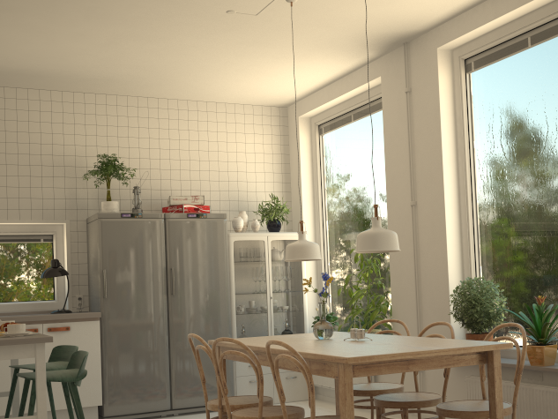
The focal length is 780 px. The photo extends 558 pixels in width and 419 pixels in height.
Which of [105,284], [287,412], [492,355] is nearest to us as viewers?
[492,355]

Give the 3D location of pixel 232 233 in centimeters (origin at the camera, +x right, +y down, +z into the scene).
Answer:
(-42, 22, 715)

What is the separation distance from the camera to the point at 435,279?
566 cm

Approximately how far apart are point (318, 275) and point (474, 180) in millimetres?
2512

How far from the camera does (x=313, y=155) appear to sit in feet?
25.6

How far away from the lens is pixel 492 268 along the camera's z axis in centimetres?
535

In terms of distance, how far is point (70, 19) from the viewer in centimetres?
534

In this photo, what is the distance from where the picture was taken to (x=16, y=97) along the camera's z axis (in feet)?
22.8

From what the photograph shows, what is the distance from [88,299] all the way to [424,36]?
3660 millimetres

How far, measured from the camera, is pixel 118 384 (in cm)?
652

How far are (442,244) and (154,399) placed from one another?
2816 mm

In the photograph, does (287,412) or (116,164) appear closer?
(287,412)

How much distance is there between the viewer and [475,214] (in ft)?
18.1

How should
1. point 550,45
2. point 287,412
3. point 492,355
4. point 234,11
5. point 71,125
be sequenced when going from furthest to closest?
point 71,125, point 234,11, point 550,45, point 287,412, point 492,355

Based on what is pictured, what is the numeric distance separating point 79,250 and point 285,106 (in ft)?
8.20

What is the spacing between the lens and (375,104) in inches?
267

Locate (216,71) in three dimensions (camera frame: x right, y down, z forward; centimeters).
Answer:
(-52, -115, 667)

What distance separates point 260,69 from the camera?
6.63m

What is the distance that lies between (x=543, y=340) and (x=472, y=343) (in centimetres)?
112

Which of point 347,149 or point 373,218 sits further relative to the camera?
point 347,149

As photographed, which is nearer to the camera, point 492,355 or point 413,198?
point 492,355

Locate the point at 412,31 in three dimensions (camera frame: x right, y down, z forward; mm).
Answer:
(976, -1300, 5763)

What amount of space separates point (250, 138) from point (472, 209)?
2897mm
